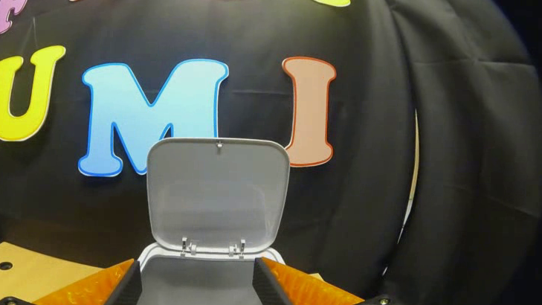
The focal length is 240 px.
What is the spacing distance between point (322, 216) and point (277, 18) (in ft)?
2.01

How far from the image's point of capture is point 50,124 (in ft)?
1.27

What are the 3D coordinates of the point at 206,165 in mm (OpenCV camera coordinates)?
(-81, 19, 289)

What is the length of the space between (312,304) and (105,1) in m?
0.79

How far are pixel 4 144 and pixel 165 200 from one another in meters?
0.57

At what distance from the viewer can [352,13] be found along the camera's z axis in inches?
24.39

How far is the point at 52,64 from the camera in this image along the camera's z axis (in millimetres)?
372

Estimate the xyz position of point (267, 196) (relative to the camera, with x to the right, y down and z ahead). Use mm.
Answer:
(-3, 66, 319)

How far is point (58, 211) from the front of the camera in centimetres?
41.1

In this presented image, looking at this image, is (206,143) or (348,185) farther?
(348,185)

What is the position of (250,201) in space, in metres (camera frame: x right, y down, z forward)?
(-0.025, 0.074, 0.316)

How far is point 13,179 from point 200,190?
588 mm

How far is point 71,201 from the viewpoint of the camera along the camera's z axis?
0.42 meters

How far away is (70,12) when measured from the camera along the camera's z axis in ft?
1.24

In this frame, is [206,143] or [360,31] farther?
[360,31]

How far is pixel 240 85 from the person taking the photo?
1.705 ft

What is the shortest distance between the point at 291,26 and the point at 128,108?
1.588ft

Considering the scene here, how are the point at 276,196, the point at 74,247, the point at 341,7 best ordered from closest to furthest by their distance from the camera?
the point at 276,196 → the point at 74,247 → the point at 341,7

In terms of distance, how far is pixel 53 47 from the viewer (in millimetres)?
370

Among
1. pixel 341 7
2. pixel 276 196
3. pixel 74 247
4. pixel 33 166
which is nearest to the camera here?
pixel 276 196

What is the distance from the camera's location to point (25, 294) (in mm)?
231

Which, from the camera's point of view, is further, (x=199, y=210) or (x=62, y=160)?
(x=62, y=160)

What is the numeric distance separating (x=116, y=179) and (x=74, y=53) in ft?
1.30
